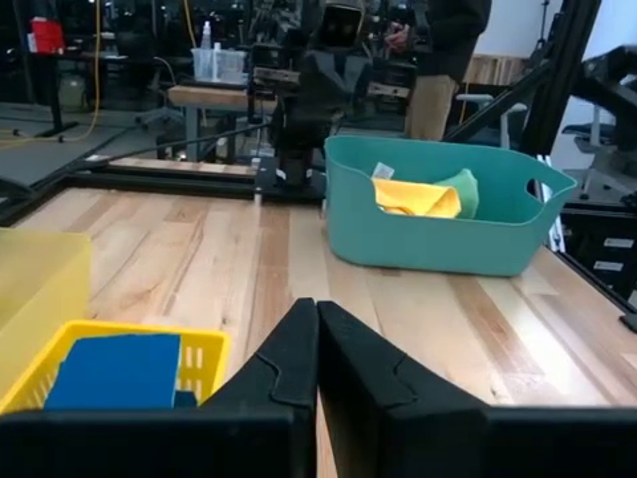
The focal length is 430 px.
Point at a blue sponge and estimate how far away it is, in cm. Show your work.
Location: (116, 376)
Edge pixels: (58, 372), (176, 371)
Size in pixels = sqrt((176 - 58)^2 + (372 - 371)^2) = 118 px
Actual size: about 6.4 cm
Depth = focal length * actual size / size in pixels = 430 * 6.4 / 118 = 23.3 cm
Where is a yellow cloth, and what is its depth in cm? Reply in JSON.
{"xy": [405, 198], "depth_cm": 53.9}
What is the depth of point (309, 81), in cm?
45.2
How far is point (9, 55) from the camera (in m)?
4.259
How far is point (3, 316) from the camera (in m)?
0.386
